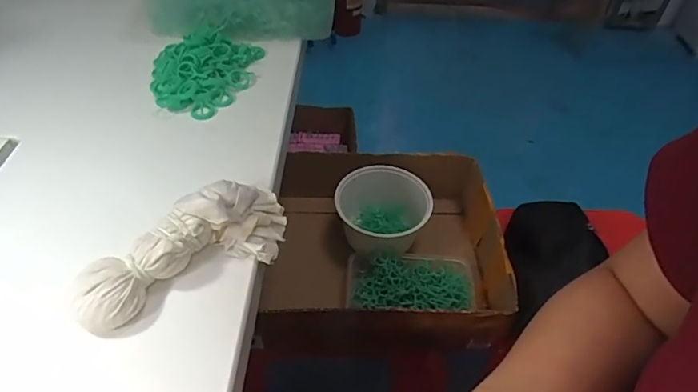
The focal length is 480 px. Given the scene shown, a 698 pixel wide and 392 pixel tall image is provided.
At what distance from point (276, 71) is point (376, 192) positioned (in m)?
0.254

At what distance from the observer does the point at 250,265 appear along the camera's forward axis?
374 millimetres

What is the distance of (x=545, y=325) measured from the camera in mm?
315

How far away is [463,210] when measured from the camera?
77.5 centimetres

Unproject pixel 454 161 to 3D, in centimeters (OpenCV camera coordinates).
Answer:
(16.1, -5.3, 72.9)

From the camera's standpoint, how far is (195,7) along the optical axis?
60.0 cm

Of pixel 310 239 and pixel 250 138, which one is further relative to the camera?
pixel 310 239

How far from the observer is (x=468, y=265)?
0.687 m

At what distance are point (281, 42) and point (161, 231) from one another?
1.127 ft

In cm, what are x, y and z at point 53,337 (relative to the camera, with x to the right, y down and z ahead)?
(-20.5, 9.8, 33.0)

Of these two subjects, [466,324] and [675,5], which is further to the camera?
[675,5]

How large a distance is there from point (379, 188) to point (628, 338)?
456 millimetres

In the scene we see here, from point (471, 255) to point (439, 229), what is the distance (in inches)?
2.75

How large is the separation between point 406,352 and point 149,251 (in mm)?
391

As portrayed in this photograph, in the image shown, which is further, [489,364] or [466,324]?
[489,364]

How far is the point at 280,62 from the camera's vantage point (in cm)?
57.7

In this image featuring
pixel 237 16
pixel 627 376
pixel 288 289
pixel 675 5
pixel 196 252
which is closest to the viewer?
pixel 627 376

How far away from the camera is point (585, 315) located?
313 millimetres

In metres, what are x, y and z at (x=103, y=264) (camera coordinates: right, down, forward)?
(-0.173, 0.048, 0.335)

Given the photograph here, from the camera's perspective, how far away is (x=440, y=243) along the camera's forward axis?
0.721 m

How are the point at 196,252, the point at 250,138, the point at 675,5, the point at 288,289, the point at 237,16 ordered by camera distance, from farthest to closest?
the point at 675,5 > the point at 288,289 > the point at 237,16 > the point at 250,138 > the point at 196,252

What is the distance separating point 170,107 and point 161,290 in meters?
0.224

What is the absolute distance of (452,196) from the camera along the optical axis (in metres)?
0.774
